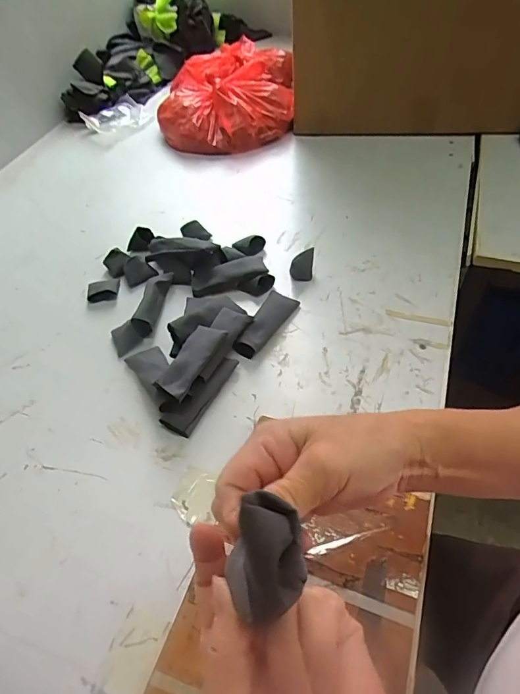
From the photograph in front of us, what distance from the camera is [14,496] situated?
1.460ft

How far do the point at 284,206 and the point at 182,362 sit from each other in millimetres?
389

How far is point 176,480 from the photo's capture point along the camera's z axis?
1.457 ft

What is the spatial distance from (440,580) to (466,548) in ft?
0.14

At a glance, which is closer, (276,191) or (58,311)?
(58,311)

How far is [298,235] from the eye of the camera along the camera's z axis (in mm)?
667

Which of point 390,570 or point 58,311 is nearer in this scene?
point 390,570

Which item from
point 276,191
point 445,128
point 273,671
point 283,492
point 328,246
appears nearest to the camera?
point 273,671

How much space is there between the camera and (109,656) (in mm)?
354

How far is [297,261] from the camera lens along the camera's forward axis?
1.982 feet

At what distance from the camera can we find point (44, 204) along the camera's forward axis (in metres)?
0.79

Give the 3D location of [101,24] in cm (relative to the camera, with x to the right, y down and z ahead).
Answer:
(-37.2, -75.5, 103.1)

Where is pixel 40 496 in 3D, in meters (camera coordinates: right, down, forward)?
(-0.220, 0.150, 0.443)

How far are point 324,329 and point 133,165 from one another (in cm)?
55.0

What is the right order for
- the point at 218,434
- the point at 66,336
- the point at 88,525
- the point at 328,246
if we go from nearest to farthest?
the point at 88,525 < the point at 218,434 < the point at 66,336 < the point at 328,246

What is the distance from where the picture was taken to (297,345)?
21.40 inches

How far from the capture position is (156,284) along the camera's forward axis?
1.951ft

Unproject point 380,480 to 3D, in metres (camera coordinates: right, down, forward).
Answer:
(0.063, 0.069, 0.229)

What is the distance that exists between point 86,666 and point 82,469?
17.3 cm

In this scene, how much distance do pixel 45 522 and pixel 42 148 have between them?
0.79m

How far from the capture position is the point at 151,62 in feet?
3.51

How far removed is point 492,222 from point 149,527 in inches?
23.65

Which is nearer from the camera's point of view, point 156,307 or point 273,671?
point 273,671
